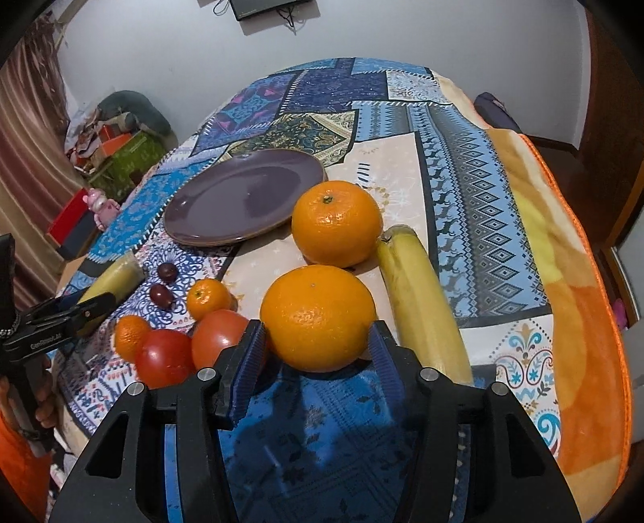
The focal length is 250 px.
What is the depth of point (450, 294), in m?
0.146
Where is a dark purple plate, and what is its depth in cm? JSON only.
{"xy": [246, 195], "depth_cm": 27.4}
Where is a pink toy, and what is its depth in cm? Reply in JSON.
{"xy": [106, 209], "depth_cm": 73.3}
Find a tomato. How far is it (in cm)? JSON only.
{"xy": [164, 360], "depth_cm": 11.6}
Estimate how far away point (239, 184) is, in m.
0.290
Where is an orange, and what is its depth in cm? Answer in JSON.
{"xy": [316, 313], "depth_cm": 11.5}
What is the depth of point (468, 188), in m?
0.179
